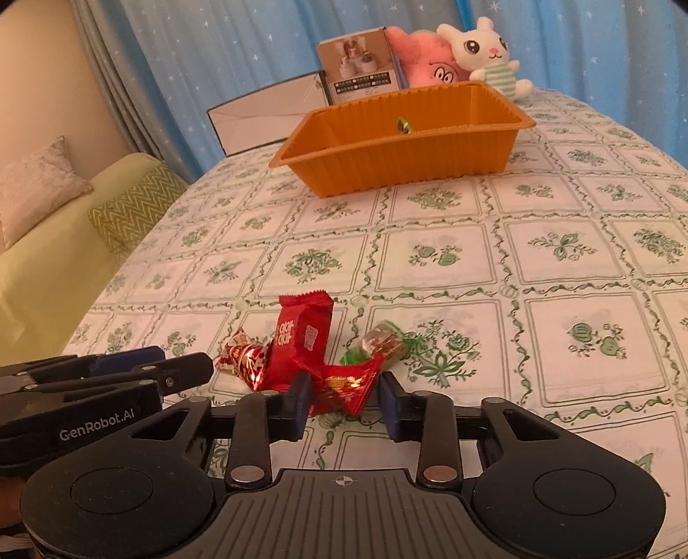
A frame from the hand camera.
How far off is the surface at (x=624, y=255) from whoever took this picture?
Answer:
18 centimetres.
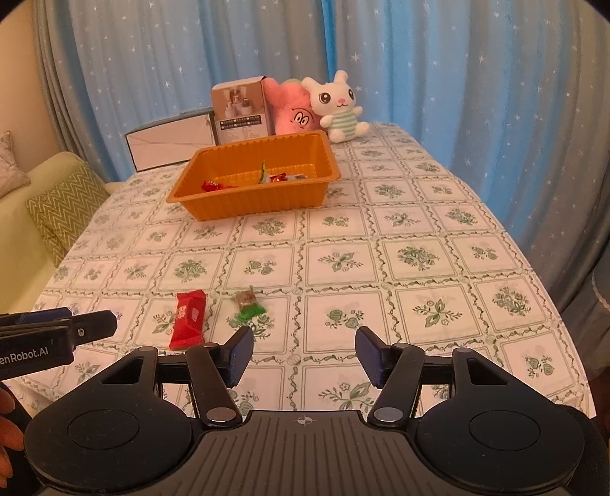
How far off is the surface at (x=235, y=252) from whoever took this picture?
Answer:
39 centimetres.
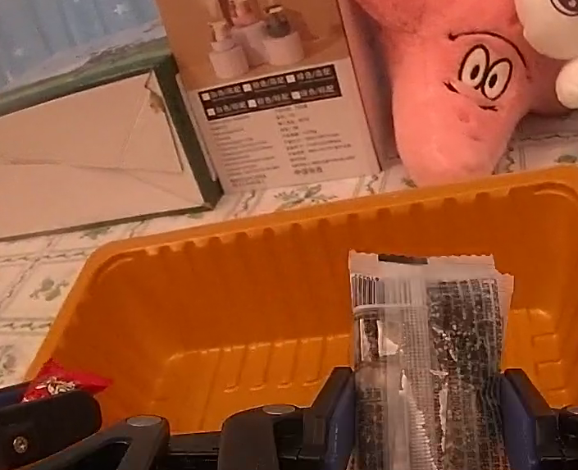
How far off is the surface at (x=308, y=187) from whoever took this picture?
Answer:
47 centimetres.
